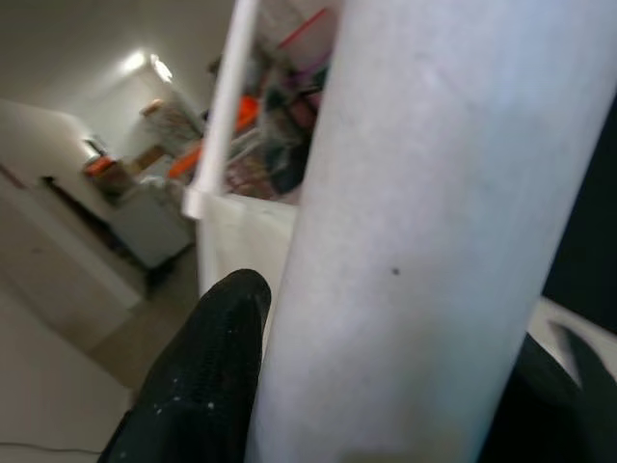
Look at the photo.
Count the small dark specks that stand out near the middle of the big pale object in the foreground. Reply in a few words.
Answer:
Just one speck.
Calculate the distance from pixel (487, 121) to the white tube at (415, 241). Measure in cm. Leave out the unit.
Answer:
2
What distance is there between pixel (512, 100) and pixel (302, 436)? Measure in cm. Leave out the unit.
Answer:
6
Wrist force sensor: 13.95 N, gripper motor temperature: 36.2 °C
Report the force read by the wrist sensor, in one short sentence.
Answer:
The wrist sensor reads a force of 13.95 N.
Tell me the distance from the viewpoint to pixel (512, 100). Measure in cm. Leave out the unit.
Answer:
5
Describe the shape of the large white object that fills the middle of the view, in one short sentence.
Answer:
It is a long, rounded cylinder.
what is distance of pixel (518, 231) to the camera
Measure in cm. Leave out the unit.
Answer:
5
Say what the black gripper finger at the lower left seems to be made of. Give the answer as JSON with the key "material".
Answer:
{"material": "rubber or soft plastic"}
